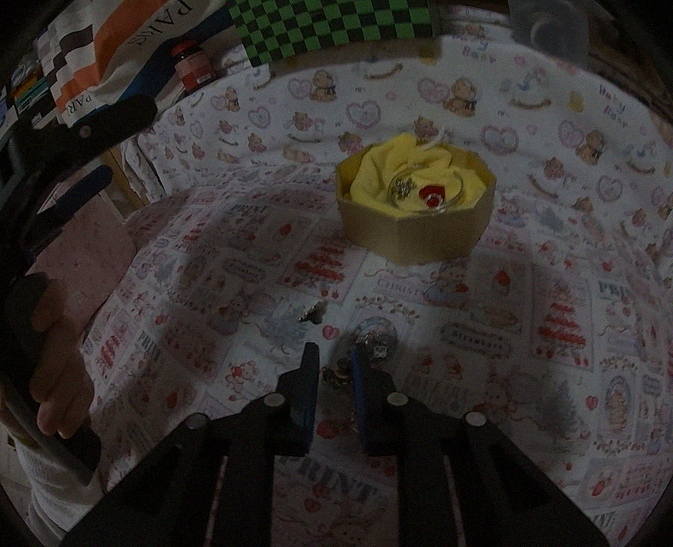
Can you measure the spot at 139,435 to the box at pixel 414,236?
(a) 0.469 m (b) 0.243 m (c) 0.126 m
b
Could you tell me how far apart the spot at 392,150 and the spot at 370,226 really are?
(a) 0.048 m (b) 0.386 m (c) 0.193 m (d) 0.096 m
d
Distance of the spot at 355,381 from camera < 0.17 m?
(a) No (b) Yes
b
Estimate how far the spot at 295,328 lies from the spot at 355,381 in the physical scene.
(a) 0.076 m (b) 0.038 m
a
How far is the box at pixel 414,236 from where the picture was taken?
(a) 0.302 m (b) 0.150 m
b
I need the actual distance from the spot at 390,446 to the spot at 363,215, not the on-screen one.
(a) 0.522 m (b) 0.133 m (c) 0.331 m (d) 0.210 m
b
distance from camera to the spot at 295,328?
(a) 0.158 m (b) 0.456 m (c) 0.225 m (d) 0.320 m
a
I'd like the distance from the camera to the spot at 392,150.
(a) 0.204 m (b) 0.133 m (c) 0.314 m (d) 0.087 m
a
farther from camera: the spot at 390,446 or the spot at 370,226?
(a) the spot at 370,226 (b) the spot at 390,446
a
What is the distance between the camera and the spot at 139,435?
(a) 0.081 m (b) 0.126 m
b
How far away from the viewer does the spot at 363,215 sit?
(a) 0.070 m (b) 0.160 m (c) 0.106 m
b
